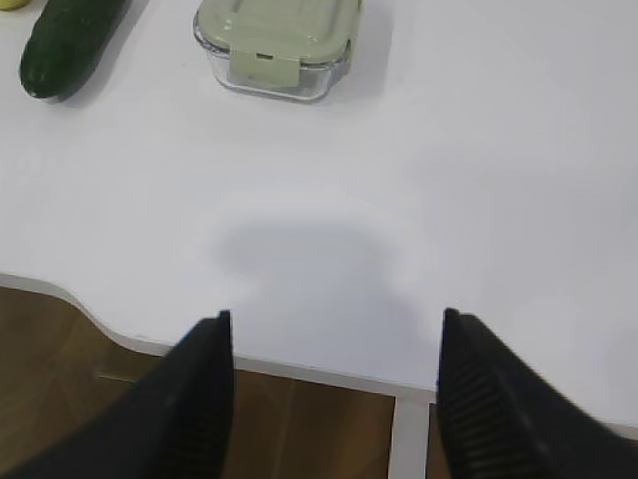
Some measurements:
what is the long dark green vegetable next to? it's on the white table, to the left of the lidded container.
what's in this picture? a white table with a food container and a dark green cucumber or zucchini near the top edge, seen from above with two dark gripper fingers in the foreground and a brown floor below.
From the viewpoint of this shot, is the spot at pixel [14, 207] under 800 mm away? yes
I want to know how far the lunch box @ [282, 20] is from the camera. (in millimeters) Approximately 404 mm.
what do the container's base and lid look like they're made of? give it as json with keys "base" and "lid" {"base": "clear glass or plastic", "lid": "plastic"}
